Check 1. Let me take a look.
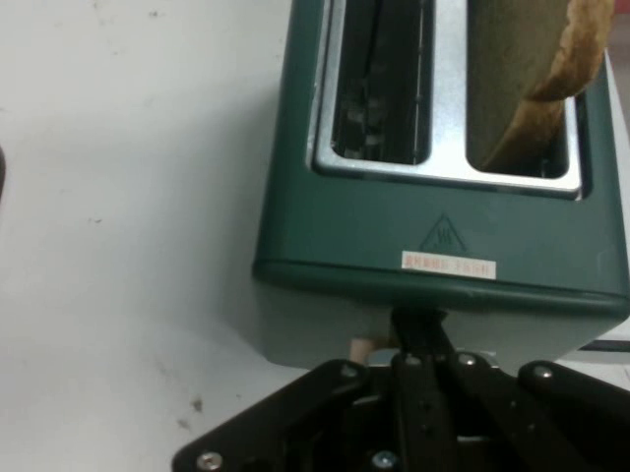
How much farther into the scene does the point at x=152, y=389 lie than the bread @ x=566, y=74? 0.145 meters
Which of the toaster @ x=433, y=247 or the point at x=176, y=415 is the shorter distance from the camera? the toaster @ x=433, y=247
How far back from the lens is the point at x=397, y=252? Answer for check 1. 0.201 meters
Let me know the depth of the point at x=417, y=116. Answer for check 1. 0.233 meters
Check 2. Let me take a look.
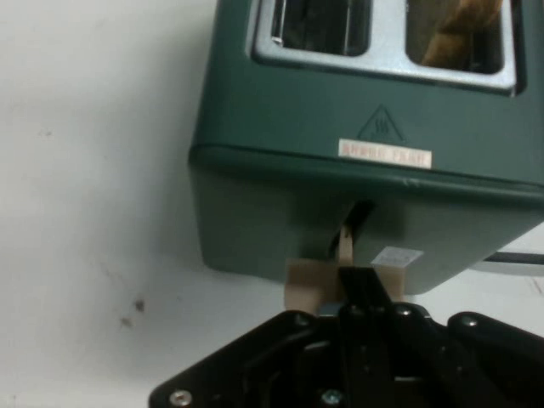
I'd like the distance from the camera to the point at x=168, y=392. 0.105 meters
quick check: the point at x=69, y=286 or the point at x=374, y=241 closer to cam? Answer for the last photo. the point at x=374, y=241
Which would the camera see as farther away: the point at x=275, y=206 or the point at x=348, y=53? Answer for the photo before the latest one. the point at x=348, y=53
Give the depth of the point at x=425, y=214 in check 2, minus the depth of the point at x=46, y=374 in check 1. -0.155 meters
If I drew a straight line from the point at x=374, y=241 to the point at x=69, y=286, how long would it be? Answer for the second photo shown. 0.191 meters
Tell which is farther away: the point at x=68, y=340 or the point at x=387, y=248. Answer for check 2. the point at x=68, y=340
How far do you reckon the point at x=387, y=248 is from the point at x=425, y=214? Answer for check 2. 0.046 meters
